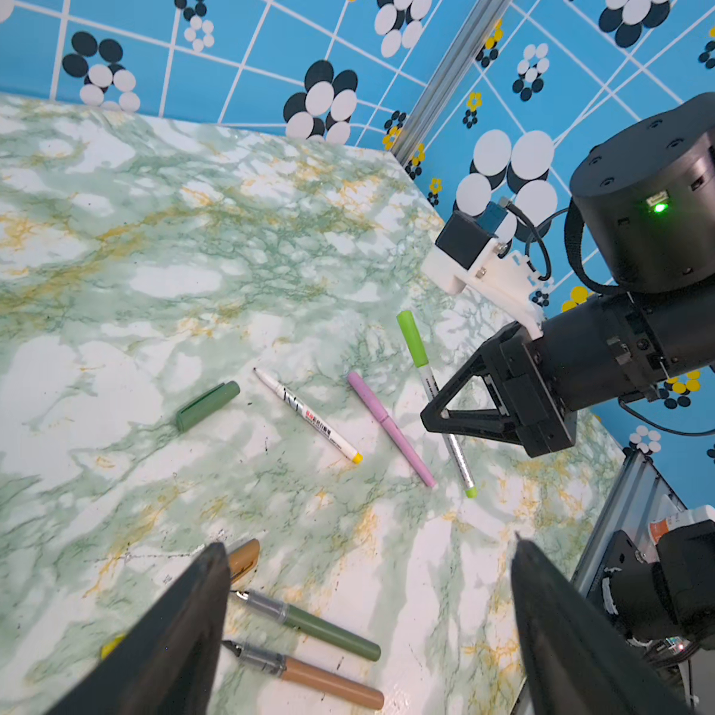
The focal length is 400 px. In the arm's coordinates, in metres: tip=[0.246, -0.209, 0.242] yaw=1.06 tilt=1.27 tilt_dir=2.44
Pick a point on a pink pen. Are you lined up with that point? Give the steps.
Pink pen: pixel (357, 383)
Going straight down, the gripper lands at: (168, 668)
Offset right in the image ~ 0.118 m
Offset up in the image ~ 0.227 m
Image right, in the arm's axes = (cos(yaw), sin(yaw)) = (cos(1.06), sin(1.06)) = (0.489, 0.872)
Image up, in the arm's axes = (-sin(yaw), cos(yaw)) = (-0.872, 0.489)
Move = offset right * image right + offset up * image up = 0.118 * (0.489, 0.872) + 0.227 * (-0.872, 0.489) = (-0.140, 0.214) m
Goal = tip + move = (0.246, -0.209) + (-0.140, 0.214) = (0.106, 0.005) m
Length of the move = sqrt((-0.140)**2 + 0.214**2) = 0.256 m
Lined up (within 0.02 m)? 0.256 >= 0.02, so no
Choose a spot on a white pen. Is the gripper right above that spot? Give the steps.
White pen: pixel (270, 381)
Going straight down, the gripper lands at: (168, 668)
Offset right in the image ~ 0.026 m
Offset up in the image ~ 0.198 m
Image right, in the arm's axes = (cos(yaw), sin(yaw)) = (cos(1.06), sin(1.06)) = (0.489, 0.872)
Image up, in the arm's axes = (-sin(yaw), cos(yaw)) = (-0.872, 0.489)
Move = offset right * image right + offset up * image up = 0.026 * (0.489, 0.872) + 0.198 * (-0.872, 0.489) = (-0.160, 0.119) m
Goal = tip + move = (0.246, -0.209) + (-0.160, 0.119) = (0.086, -0.090) m
Length of the move = sqrt((-0.160)**2 + 0.119**2) = 0.199 m
Lined up (within 0.02 m)? 0.199 >= 0.02, so no
